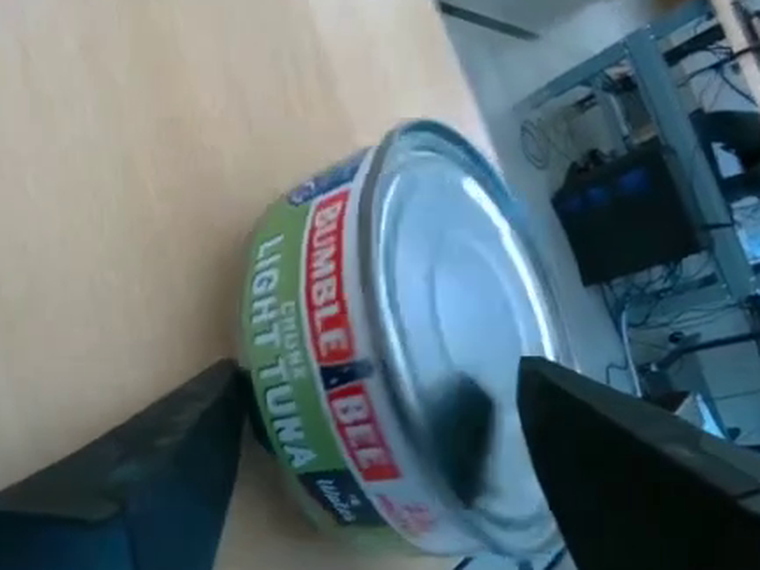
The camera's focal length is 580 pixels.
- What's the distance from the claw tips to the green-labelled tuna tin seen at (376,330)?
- 2.8 centimeters
